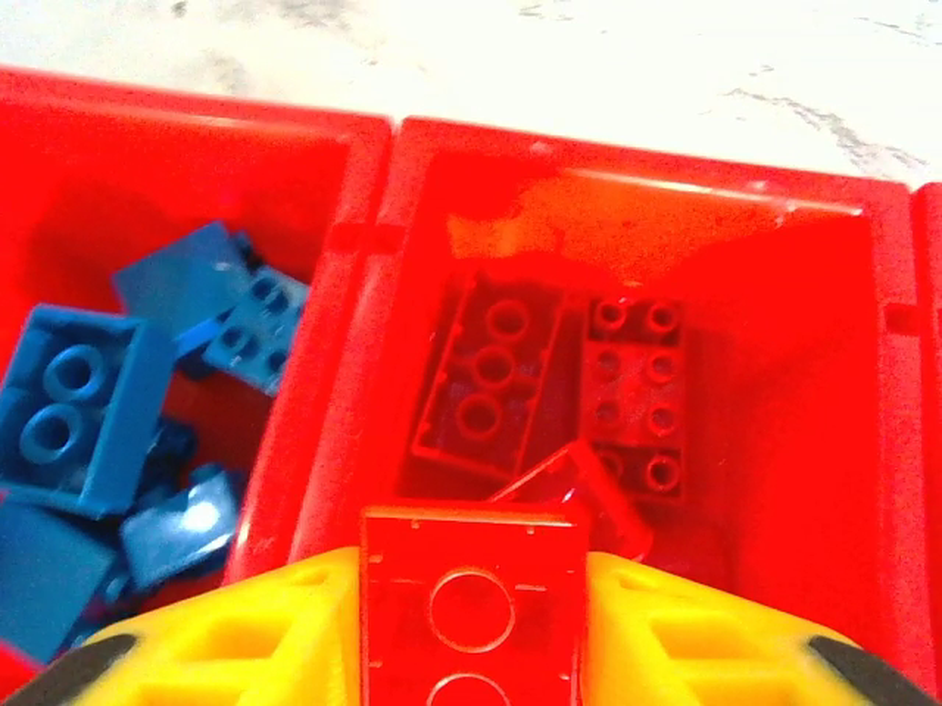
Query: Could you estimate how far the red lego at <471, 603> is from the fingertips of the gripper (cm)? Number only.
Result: 1.3
